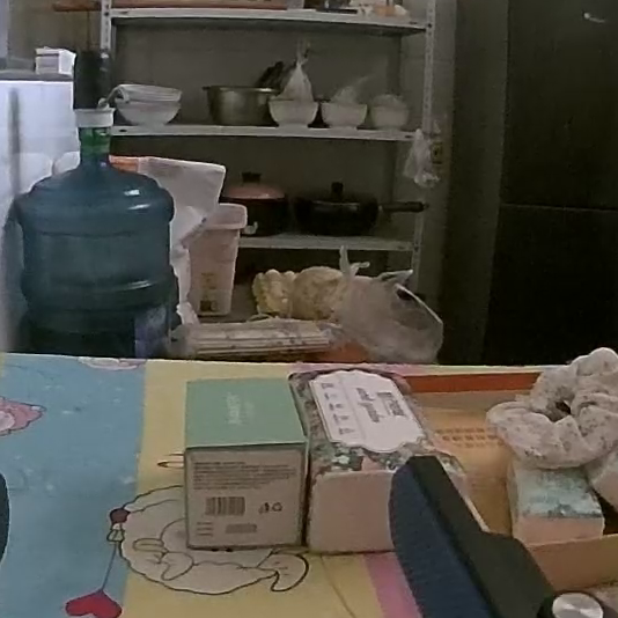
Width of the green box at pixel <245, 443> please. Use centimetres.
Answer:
6.3 cm
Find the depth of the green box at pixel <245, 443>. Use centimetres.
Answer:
36.4 cm
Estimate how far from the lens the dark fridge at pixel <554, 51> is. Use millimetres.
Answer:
1843 mm
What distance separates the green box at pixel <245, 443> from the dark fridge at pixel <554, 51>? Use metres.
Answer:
1.951 m
